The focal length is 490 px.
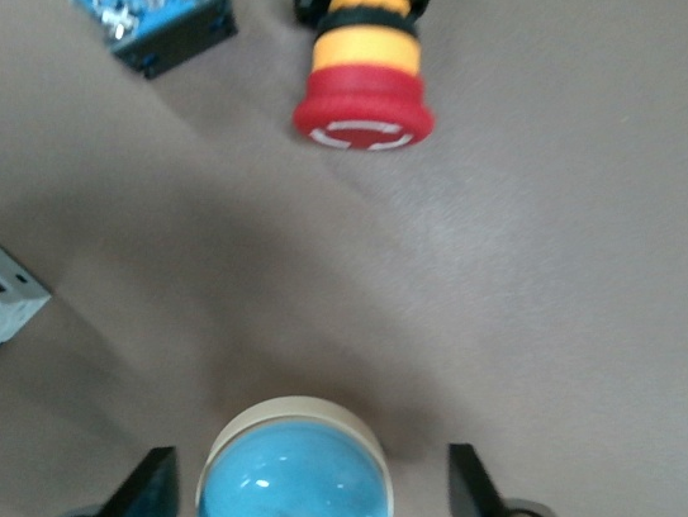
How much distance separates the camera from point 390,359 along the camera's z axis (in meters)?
0.161

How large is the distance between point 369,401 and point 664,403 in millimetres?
104

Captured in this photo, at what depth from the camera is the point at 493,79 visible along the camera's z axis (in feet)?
0.505

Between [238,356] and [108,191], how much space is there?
0.215 feet

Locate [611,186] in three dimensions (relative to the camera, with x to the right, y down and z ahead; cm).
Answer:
(8.7, -2.3, 15.9)

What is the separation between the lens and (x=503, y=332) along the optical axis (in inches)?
6.38

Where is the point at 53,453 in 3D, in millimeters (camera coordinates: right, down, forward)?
(-96, 64, 159)

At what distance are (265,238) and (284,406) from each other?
54 millimetres

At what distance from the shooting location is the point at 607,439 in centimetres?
16.8

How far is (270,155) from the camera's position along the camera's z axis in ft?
0.502

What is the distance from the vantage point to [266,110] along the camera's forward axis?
0.497 feet

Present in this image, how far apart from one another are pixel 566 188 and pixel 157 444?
0.158m

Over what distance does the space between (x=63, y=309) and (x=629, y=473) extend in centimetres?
20.0

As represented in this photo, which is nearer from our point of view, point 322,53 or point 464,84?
point 322,53

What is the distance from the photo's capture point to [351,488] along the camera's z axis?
0.435 ft

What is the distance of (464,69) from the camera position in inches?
6.04

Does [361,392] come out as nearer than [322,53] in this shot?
No

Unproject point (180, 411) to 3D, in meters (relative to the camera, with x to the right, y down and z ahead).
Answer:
(-0.054, 0.050, 0.159)

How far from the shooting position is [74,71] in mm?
147

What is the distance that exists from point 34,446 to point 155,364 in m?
0.049

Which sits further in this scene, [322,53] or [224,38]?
[224,38]
